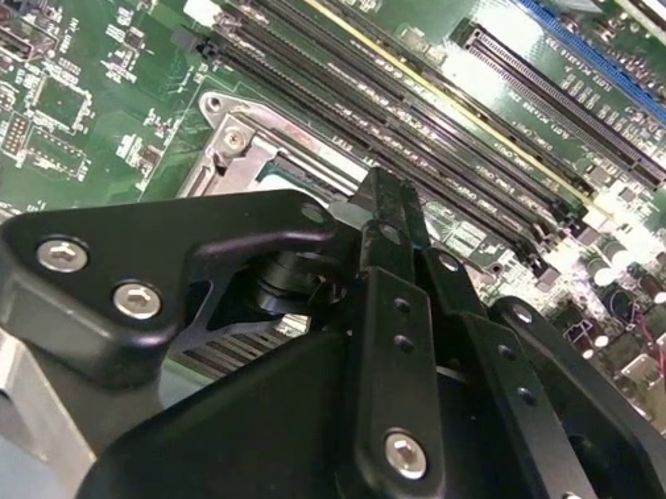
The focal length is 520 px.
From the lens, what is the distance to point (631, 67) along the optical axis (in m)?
0.140

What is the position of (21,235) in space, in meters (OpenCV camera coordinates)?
(-0.042, -0.002, 0.072)

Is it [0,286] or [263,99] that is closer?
[0,286]

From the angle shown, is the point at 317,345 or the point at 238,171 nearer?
the point at 317,345

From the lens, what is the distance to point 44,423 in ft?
0.227

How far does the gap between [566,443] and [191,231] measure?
68mm

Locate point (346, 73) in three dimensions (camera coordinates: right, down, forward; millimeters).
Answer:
(4, -60, 175)

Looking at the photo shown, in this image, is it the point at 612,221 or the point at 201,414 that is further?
the point at 612,221

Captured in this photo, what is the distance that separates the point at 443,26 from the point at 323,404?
0.457 ft

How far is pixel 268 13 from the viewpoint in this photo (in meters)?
0.165

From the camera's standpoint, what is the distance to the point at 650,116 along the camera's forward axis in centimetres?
18.0

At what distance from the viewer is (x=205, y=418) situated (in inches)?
2.56

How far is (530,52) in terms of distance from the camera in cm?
17.1

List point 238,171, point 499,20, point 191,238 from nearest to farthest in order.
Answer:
point 191,238
point 499,20
point 238,171

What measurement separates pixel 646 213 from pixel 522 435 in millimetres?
162

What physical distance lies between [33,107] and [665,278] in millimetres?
255

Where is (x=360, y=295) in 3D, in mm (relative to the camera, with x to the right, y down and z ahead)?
(5, 8, 94)

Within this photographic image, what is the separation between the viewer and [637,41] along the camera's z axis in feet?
0.372

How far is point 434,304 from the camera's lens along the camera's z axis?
0.356 ft

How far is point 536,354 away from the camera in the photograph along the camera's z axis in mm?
105

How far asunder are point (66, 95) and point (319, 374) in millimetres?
158

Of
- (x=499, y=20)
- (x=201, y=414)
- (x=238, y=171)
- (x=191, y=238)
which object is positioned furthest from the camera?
(x=238, y=171)

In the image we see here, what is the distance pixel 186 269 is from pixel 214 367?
6.74 inches
